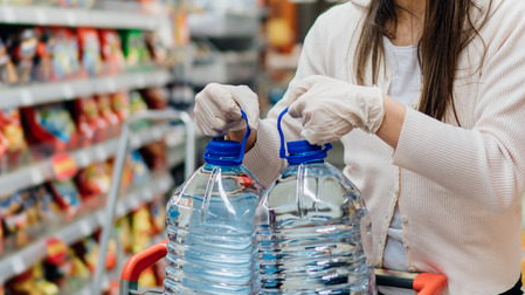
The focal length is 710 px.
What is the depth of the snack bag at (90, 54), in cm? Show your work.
Opposite edges: (87, 27), (93, 76)
True size ≈ 27.2 cm
Apparent size = √((93 - 87)² + (76 - 27)²) = 49 px
Depth = focal length · true size / apparent size = 710 · 27.2 / 49 = 394.1 cm
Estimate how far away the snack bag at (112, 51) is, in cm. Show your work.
Opposite edges: (109, 29), (115, 73)
True size ≈ 26.6 cm
Apparent size = √((115 - 109)² + (73 - 29)²) = 44 px
Depth = focal length · true size / apparent size = 710 · 26.6 / 44 = 429.2 cm
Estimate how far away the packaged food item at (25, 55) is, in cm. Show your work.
Opposite edges: (25, 27), (26, 83)
True size ≈ 26.0 cm
Apparent size = √((26 - 25)² + (83 - 27)²) = 56 px
Depth = focal length · true size / apparent size = 710 · 26.0 / 56 = 329.6 cm
